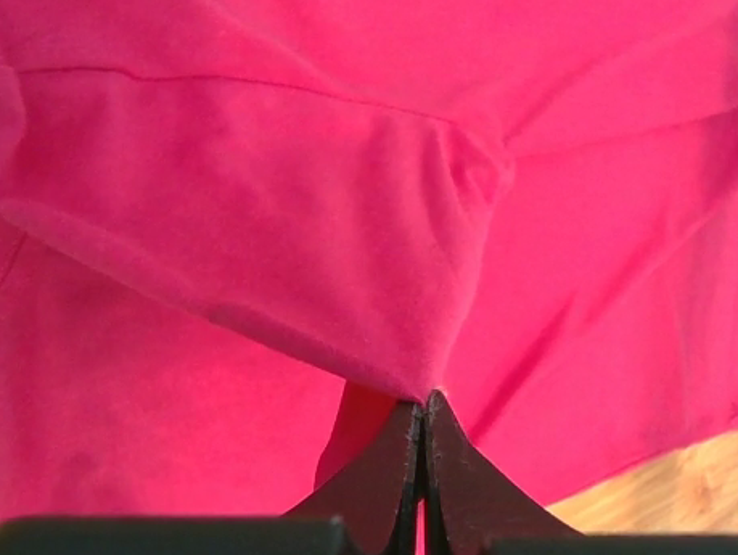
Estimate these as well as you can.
Find the depth of the spot at pixel (647, 246).
a: 111.4 cm
b: 67.4 cm
c: 40.8 cm
d: 184.2 cm
c
Answer this for the image: the spot at pixel (264, 485) closer to the camera than the spot at pixel (618, 465)?
a: Yes
b: No
a
Estimate the distance that separates the spot at pixel (264, 485) and the spot at pixel (648, 232).
a: 29.7 cm
b: 16.4 cm
c: 9.1 cm
a
Is the spot at pixel (648, 232) in front of the spot at pixel (397, 45), as seen from the camera?
a: Yes
b: No
b
How far apart, point to point, are the spot at pixel (174, 291) and the spot at pixel (287, 171)?
a: 9.5 cm
b: 4.2 cm
c: 6.3 cm
c
For the spot at pixel (287, 171) and the spot at pixel (174, 291), whose distance to the camera is larger?
a: the spot at pixel (287, 171)
b: the spot at pixel (174, 291)
a
